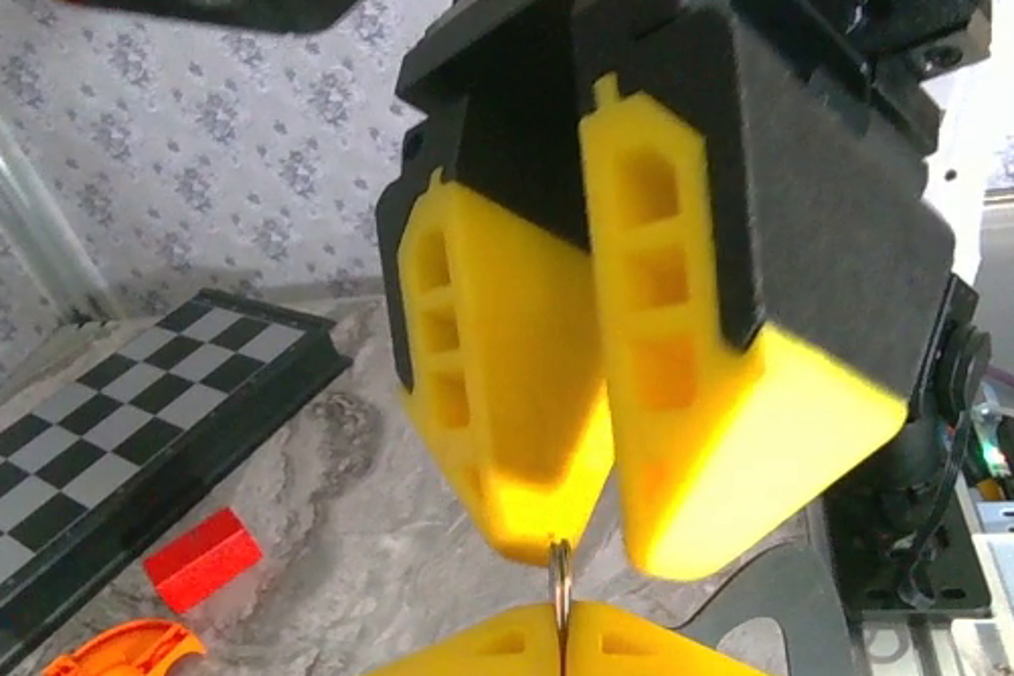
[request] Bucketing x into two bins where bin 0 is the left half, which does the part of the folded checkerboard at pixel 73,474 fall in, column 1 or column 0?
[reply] Column 0
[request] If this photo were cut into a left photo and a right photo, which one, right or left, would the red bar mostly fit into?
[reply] Left
